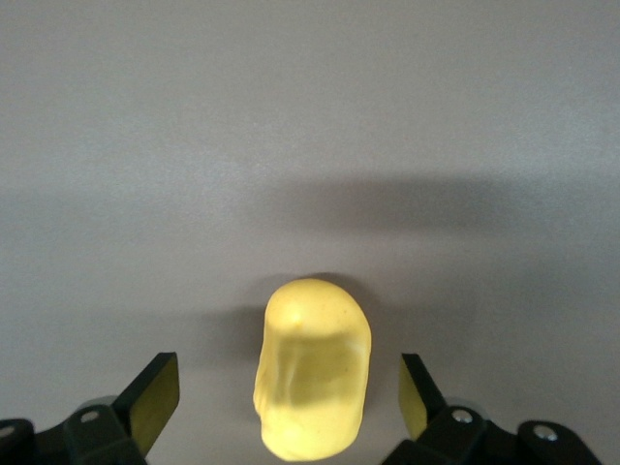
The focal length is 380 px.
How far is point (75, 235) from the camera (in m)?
0.209
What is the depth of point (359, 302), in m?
0.204
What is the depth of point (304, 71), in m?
0.192
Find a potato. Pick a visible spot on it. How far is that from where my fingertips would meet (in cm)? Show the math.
Where the fingertips would meet: pixel (289, 378), depth ≈ 16.4 cm
Potato: pixel (312, 368), depth ≈ 16.6 cm
Ahead = object depth - fingertip depth = 16.6 - 16.4 = 0.2 cm
Right of the fingertips ≈ 1.0 cm
Down from the fingertips ≈ -0.4 cm
Total distance = √(ahead² + right² + down²) = √(0.2² + 1.0² + (-0.4)²) = 1.1 cm
